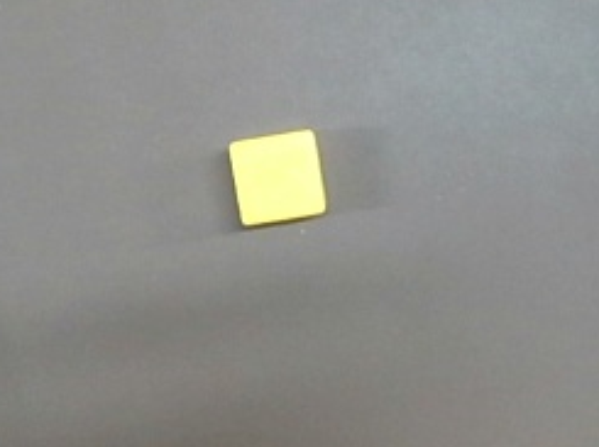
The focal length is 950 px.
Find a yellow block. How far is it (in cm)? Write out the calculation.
Pixel: (277, 169)
Edge pixels: (271, 134), (284, 221)
Span in the image = √((284 - 271)² + (221 - 134)²) = 88 px
Actual span ≈ 5.1 cm
Depth = focal length · actual span / span in the image = 950 · 5.1 / 88 = 55.1 cm
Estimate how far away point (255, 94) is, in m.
0.591
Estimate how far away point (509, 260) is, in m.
0.599
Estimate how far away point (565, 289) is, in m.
0.600
